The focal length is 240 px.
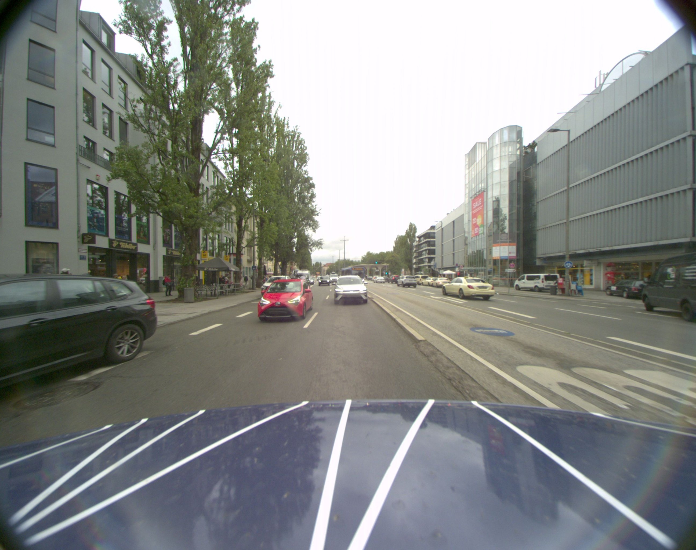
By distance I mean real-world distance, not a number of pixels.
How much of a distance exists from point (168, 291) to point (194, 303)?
5978mm

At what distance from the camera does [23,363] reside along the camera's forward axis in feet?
10.5

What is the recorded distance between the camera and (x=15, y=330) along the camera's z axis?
318 cm

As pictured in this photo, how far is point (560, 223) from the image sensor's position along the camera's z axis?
3061cm

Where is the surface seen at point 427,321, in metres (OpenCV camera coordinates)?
(2.70, 1.51, 8.47)

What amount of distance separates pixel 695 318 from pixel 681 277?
6.96ft

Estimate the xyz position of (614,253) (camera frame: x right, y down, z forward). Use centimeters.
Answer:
(2672, -241, 2463)

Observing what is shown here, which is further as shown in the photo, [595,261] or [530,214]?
[530,214]

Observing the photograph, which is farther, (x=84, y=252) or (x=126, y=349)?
(x=84, y=252)

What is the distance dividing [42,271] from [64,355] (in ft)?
56.6

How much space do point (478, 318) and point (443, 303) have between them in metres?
6.14

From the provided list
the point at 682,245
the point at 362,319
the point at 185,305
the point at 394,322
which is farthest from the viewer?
the point at 682,245

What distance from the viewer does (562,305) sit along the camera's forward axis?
15.7 meters

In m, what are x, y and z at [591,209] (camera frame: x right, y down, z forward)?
(26.18, -7.37, 26.41)

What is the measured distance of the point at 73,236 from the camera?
14701 millimetres

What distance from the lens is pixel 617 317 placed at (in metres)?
11.2

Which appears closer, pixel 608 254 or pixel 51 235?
pixel 51 235

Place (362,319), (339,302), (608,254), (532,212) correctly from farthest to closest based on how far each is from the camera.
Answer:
(532,212)
(608,254)
(339,302)
(362,319)

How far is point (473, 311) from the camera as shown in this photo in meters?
12.1

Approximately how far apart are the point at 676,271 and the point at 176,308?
73.5 feet

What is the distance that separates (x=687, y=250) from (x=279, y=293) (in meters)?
30.8

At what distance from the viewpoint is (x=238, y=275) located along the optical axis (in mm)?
23042

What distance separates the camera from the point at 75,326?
3.79m
